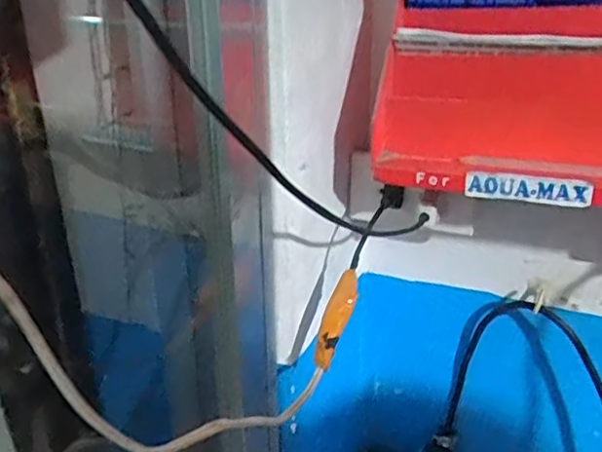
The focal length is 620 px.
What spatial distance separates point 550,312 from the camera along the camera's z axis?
620 mm

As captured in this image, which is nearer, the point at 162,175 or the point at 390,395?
the point at 162,175

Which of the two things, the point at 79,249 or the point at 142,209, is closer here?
the point at 142,209

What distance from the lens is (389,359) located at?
73.6 cm

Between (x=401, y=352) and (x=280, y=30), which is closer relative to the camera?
(x=280, y=30)

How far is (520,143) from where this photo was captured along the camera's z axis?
0.59m

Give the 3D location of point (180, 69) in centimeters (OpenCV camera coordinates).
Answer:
(-4.9, -6.4, 25.6)

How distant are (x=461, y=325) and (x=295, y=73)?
361 millimetres

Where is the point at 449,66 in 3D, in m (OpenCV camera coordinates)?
(0.120, -0.129, 0.506)

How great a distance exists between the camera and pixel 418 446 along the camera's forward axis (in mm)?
764

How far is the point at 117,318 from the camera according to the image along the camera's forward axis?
0.60 m

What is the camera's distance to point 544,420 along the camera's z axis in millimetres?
693

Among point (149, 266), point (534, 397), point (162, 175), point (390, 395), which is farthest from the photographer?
point (390, 395)

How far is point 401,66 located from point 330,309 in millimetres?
210

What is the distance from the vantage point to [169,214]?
50.2 cm

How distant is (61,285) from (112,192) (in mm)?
154

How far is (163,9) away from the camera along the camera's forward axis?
43.3 centimetres

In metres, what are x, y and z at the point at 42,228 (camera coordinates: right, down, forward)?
(-0.252, 0.002, 0.608)

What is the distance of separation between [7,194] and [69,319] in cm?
14.0

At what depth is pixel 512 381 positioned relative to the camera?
0.68m

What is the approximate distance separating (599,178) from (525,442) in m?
0.39

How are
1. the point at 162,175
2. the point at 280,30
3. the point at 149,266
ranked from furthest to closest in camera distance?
the point at 149,266 > the point at 162,175 > the point at 280,30

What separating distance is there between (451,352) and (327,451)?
206 mm
